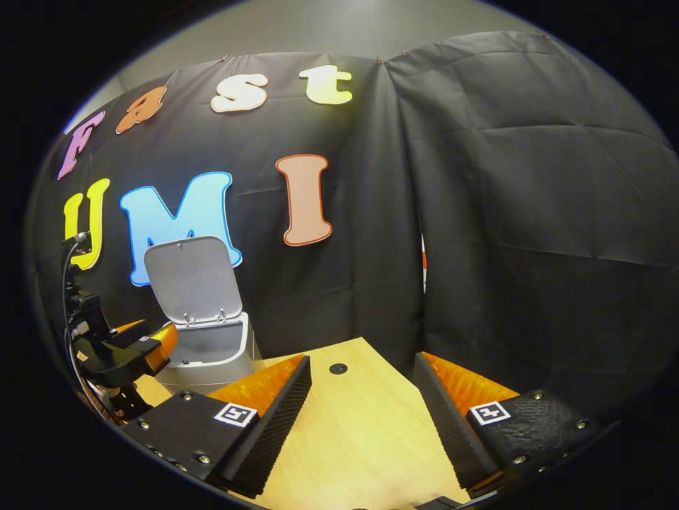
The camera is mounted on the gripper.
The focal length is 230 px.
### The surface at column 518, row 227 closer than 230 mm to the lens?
Nope.

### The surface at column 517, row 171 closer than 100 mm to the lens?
Nope.

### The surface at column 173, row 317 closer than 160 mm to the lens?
Nope.

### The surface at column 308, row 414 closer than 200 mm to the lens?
Nope.

